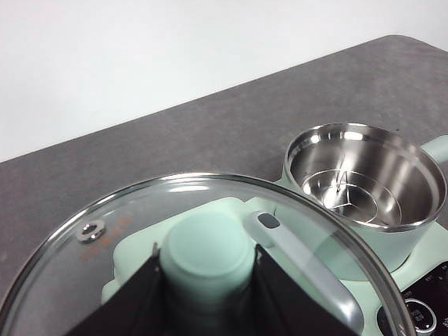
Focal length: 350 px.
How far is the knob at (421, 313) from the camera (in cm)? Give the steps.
True span ≈ 3.3 cm
Edges: (417, 299), (429, 335)
Apparent span = √((429 - 417)² + (335 - 299)²) = 38 px
Depth = focal length × true span / apparent span = 350 × 3.3 / 38 = 30.4 cm
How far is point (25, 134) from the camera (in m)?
0.598
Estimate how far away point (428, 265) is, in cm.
38.2
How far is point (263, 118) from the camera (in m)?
0.676
